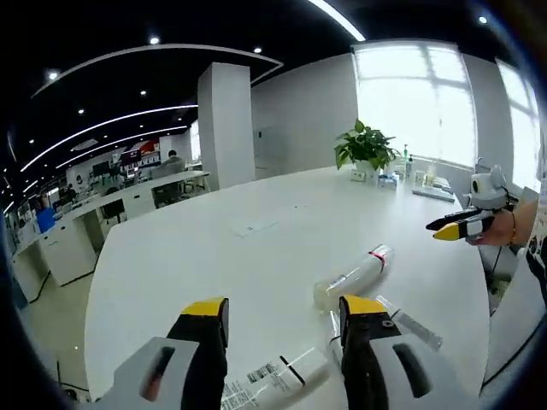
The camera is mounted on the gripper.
further back: the surface at (279, 162) or the surface at (246, 313)	The surface at (279, 162).
the surface at (342, 191)-the surface at (159, 145) closer to camera	The surface at (342, 191).
the surface at (321, 161) camera depth	8.6 feet.
farther of the surface at (285, 233) and the surface at (175, 114)	The surface at (175, 114).
